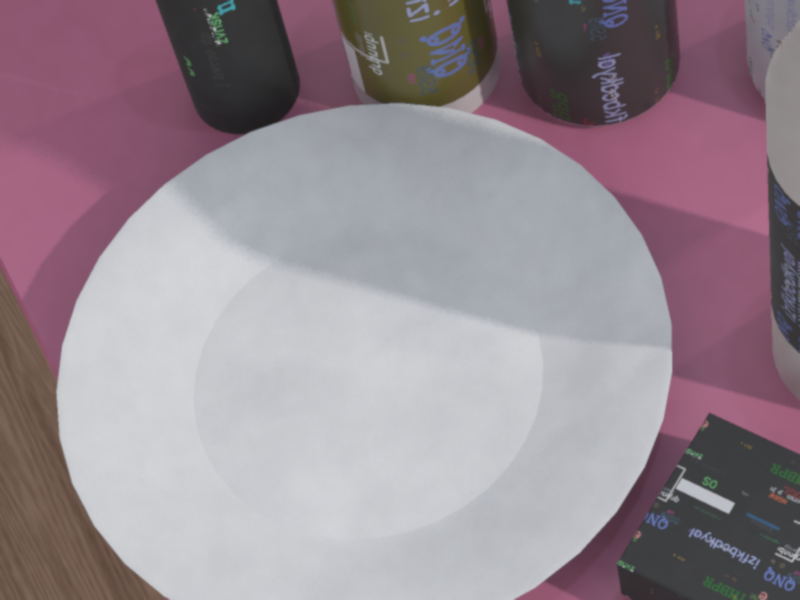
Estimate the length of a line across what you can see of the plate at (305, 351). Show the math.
Physical size ≈ 26.2 cm
Opposite edges: (62, 351), (671, 351)
Size in the image = 671 - 62 = 609 px
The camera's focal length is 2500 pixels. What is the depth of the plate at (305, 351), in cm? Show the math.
Depth = focal length * physical size / size in the image = 2500 * 26.2 / 609 = 107.6 cm
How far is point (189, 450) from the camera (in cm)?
106.6
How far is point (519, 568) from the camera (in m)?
1.001
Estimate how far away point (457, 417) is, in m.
1.058
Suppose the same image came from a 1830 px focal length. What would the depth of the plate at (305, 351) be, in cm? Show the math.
Depth = focal length * physical size / size in the image = 1830 * 26.2 / 609 = 78.7 cm
